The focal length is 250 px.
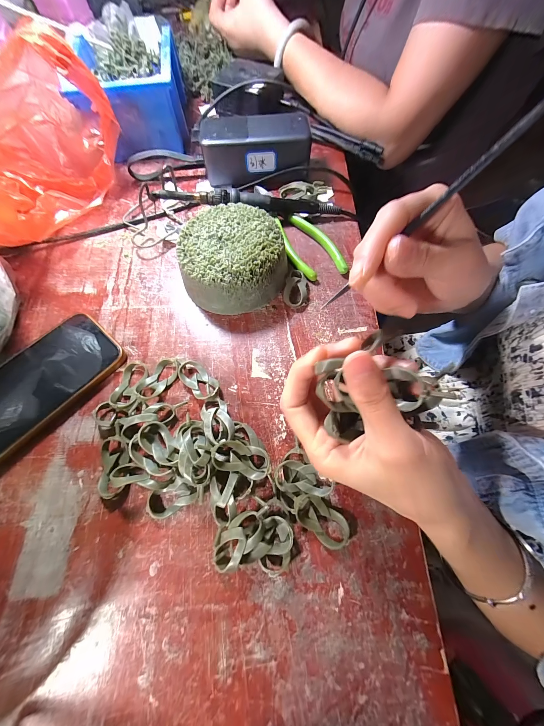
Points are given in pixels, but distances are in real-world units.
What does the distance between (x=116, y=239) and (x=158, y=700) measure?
39.5 cm

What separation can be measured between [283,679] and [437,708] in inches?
3.57

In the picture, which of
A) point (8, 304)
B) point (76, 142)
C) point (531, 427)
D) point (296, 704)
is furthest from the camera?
point (76, 142)

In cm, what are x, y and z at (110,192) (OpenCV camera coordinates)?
(-21.0, -22.0, 32.7)

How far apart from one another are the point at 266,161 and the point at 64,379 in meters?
0.36

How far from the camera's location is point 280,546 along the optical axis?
0.18 metres

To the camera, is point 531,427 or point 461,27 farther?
point 461,27

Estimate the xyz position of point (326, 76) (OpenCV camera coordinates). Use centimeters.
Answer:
(7.5, -39.1, 34.5)

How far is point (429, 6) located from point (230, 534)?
540 millimetres

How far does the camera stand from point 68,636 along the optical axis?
6.37 inches

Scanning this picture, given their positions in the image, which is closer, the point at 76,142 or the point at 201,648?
the point at 201,648

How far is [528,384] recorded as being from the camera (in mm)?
182

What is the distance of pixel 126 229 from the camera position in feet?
0.99

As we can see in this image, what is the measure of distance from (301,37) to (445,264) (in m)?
0.43

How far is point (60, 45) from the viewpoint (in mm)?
224

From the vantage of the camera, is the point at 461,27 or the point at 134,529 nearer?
the point at 134,529

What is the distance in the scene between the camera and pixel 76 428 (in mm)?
215

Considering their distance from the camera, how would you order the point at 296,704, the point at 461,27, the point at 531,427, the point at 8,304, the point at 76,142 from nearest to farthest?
1. the point at 296,704
2. the point at 531,427
3. the point at 8,304
4. the point at 461,27
5. the point at 76,142

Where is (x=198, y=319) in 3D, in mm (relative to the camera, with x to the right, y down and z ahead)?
(-75, -44, 257)

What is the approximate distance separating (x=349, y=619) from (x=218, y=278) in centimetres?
26.8

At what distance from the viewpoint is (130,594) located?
0.563ft

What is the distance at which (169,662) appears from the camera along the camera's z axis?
0.519 ft

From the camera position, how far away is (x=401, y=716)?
0.15m
